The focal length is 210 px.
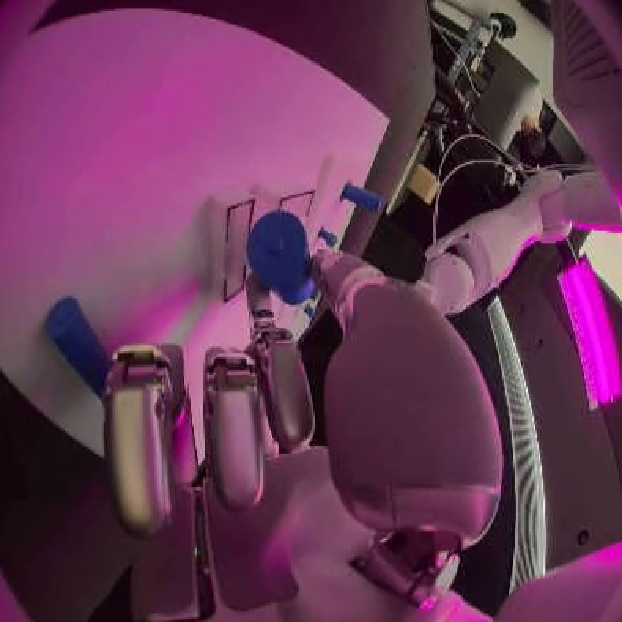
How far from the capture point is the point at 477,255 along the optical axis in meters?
0.299

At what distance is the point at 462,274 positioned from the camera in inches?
11.62

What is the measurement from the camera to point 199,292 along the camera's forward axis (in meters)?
0.121

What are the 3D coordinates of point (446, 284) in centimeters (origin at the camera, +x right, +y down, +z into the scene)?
(22.0, -3.7, 30.4)

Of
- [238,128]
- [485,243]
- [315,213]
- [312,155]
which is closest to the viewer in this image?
[238,128]

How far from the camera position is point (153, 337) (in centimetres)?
10.2

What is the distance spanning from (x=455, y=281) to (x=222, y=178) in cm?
34.6

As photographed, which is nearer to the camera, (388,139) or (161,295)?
(161,295)

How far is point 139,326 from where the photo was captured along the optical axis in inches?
3.49

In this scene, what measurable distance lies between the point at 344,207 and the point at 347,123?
111 mm

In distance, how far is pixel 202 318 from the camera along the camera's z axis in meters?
0.137

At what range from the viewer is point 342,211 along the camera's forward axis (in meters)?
0.277

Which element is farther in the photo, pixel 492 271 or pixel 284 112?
pixel 492 271

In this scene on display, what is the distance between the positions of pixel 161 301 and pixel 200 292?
0.095ft

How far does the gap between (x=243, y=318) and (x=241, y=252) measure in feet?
0.270

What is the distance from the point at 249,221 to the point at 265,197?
14 millimetres

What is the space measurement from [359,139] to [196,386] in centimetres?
26.0

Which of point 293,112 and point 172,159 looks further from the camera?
point 293,112

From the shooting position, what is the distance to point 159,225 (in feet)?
0.251

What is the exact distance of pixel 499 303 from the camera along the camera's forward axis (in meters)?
2.537

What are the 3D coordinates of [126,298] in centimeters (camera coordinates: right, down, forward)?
(-8.4, -0.6, 7.5)

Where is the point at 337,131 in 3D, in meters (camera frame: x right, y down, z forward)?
(0.023, -0.124, 0.158)

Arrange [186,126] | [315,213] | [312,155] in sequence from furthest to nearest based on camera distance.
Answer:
[315,213] → [312,155] → [186,126]
